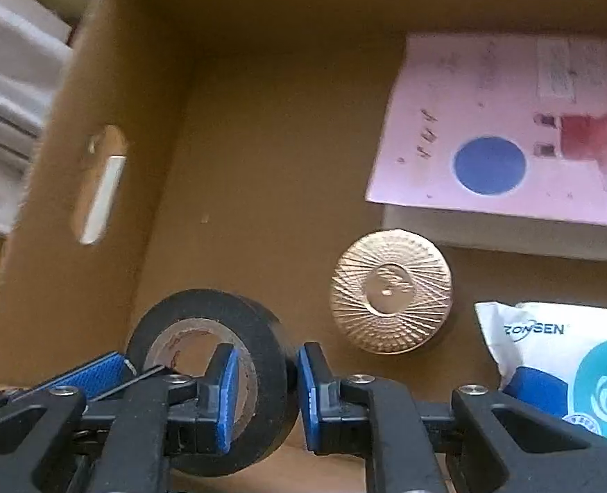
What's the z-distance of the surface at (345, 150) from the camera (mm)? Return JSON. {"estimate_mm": 305}
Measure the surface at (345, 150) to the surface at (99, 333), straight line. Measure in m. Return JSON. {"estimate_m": 0.186}
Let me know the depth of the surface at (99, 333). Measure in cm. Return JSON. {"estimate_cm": 30.3}
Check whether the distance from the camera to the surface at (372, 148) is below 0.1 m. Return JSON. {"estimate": false}
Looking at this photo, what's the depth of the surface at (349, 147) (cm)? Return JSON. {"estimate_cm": 30.5}
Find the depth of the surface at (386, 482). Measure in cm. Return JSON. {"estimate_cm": 6.4}
